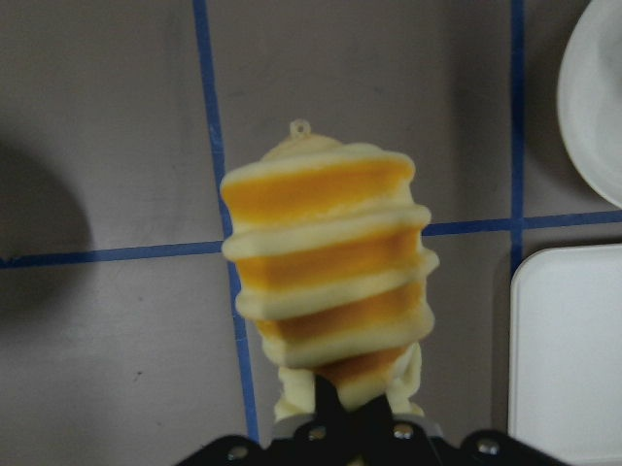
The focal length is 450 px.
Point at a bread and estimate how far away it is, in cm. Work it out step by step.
Location: (328, 254)
Endpoints: (325, 137), (335, 386)
Size in pixels = sqrt((335 - 325)^2 + (386 - 137)^2) = 249 px
Physical size ≈ 7.3 cm
Distance = focal length * physical size / size in pixels = 450 * 7.3 / 249 = 13.2 cm
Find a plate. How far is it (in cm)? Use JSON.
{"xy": [590, 72], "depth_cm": 33.8}
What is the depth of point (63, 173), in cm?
35.4
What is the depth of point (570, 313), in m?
0.385
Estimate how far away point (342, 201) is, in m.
0.125
